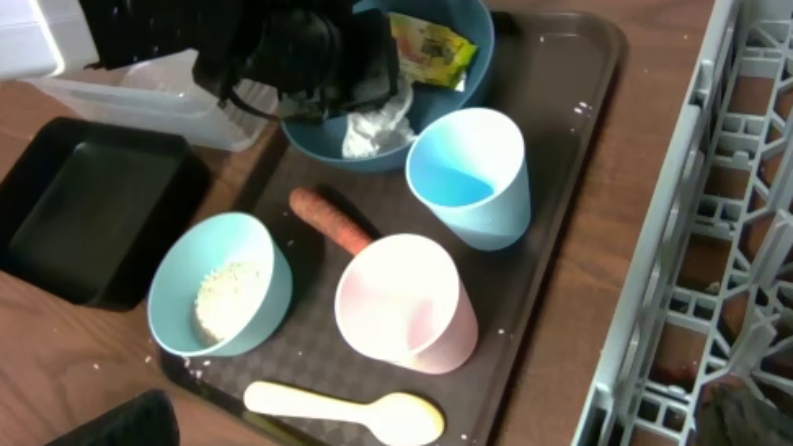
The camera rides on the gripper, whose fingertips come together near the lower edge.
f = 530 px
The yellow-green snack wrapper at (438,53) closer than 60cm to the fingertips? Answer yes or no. Yes.
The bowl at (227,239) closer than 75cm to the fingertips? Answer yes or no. Yes.
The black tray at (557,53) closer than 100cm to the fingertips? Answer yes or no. Yes.
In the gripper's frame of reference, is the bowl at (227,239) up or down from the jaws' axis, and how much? 11.4cm down.
